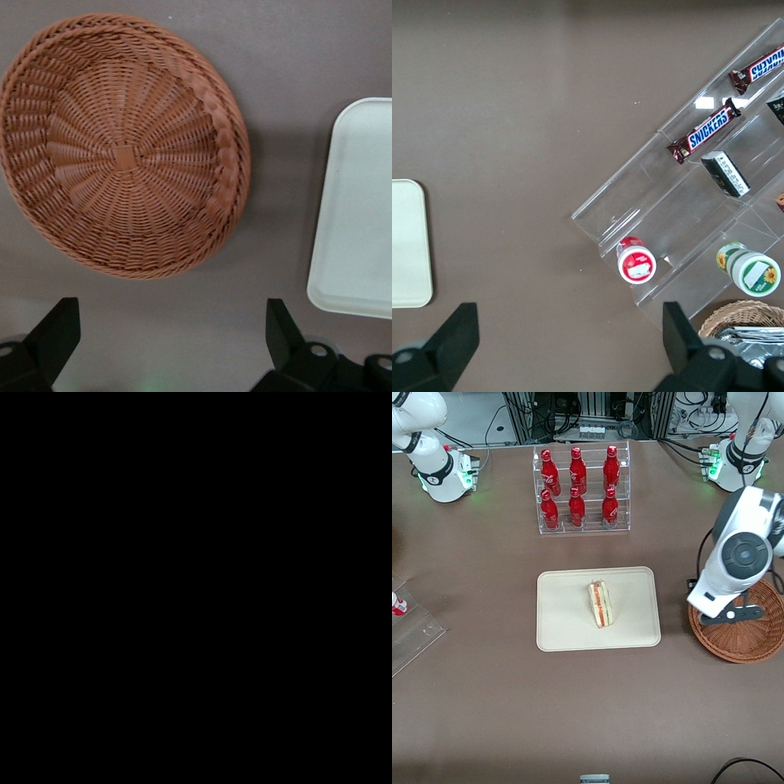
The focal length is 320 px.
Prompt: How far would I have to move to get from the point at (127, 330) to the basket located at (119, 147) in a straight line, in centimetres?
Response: 30.4 cm

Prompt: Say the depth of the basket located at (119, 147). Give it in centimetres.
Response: 37.8 cm

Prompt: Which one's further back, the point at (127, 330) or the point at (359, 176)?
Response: the point at (127, 330)

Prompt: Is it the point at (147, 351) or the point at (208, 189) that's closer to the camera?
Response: the point at (208, 189)

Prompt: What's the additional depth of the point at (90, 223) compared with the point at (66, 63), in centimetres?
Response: 8.3 cm

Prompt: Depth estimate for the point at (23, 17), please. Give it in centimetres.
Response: 36.4 cm

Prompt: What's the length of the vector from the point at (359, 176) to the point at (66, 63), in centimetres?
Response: 34.4 cm

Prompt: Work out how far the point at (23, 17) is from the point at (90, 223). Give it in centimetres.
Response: 25.5 cm

